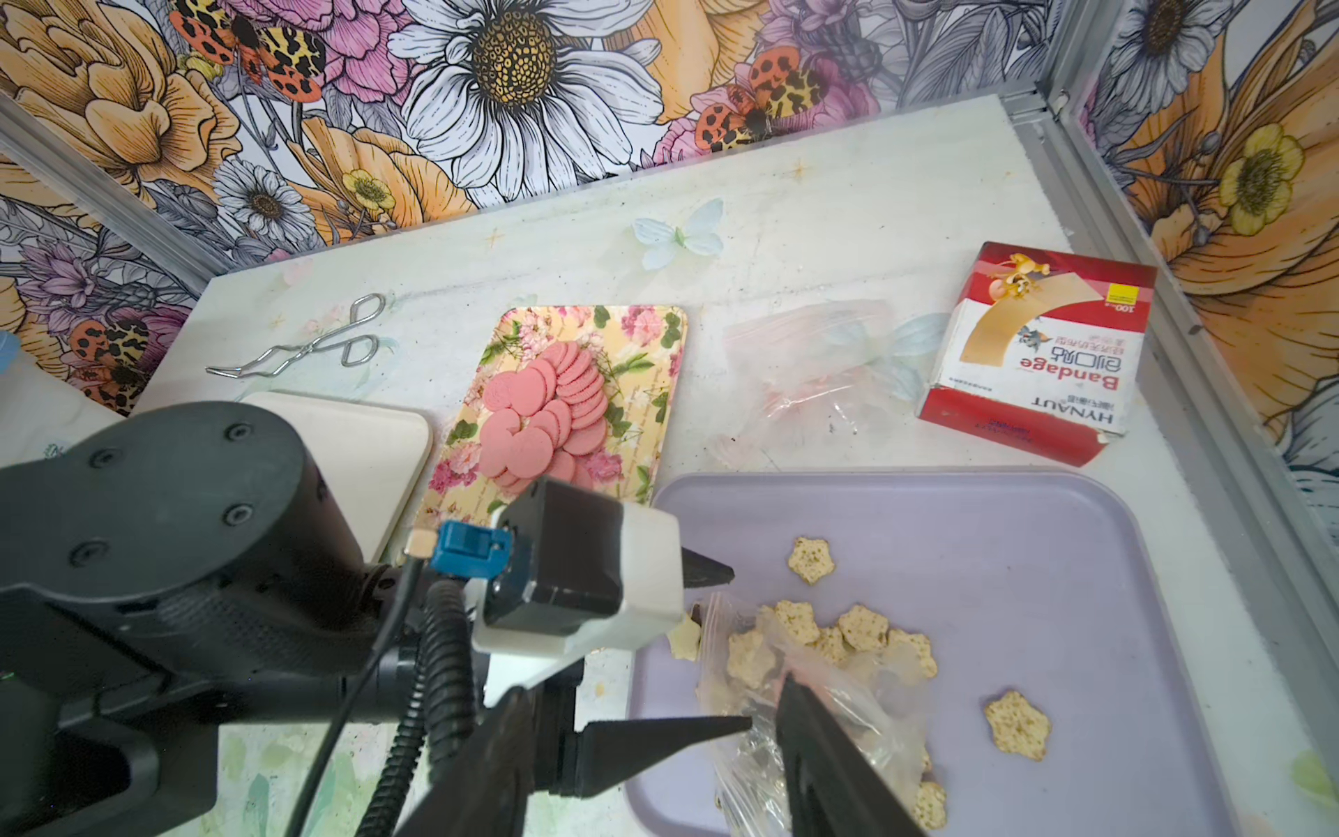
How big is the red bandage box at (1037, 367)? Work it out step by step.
Actual size ≈ 13.9 cm
Opposite edges: (1014, 446), (1072, 255)
Apparent size = √((1072 - 1014)² + (446 - 255)²) = 200 px
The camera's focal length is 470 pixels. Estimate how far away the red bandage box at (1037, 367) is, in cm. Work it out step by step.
Distance = focal length · actual size / apparent size = 470 · 13.9 / 200 = 32.7 cm
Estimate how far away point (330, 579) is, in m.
0.15
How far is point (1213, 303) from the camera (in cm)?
37.0
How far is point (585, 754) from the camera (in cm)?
16.6
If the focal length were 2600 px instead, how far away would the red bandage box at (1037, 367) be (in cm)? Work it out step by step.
Distance = focal length · actual size / apparent size = 2600 · 13.9 / 200 = 180.7 cm
